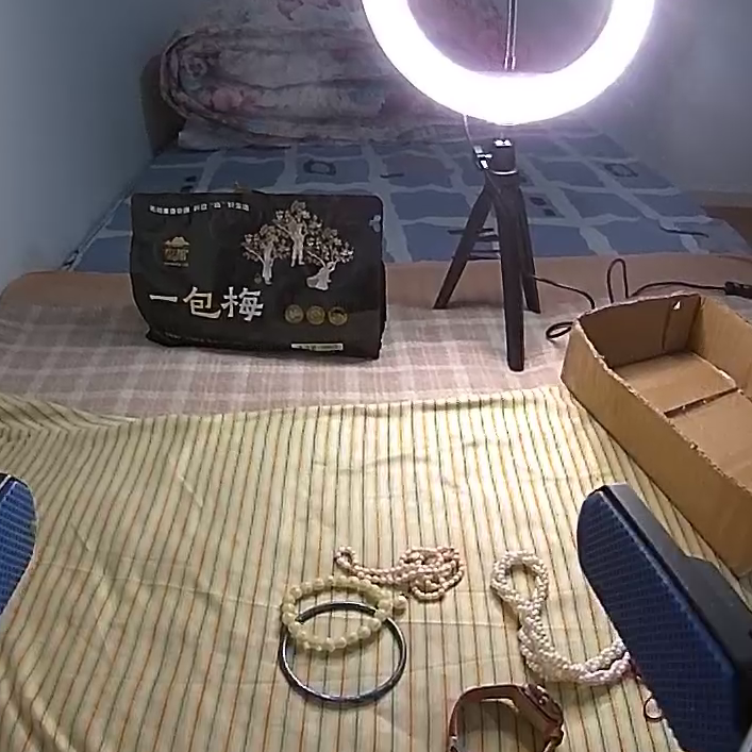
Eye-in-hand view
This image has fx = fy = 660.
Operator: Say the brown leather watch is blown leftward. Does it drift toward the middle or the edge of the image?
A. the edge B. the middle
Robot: B. the middle
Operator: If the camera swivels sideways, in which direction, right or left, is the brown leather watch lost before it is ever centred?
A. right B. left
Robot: B. left
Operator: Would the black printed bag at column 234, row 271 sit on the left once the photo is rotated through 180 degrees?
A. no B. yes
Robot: A. no
